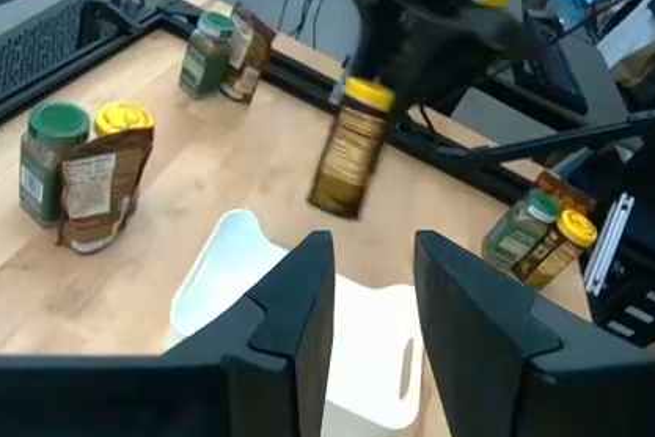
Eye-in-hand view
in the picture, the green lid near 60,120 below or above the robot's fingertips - above
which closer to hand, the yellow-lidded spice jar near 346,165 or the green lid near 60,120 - the yellow-lidded spice jar
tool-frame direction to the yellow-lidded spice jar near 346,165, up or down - down
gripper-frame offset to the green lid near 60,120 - 0.222 m to the left; 0.044 m down; 0.297 m forward
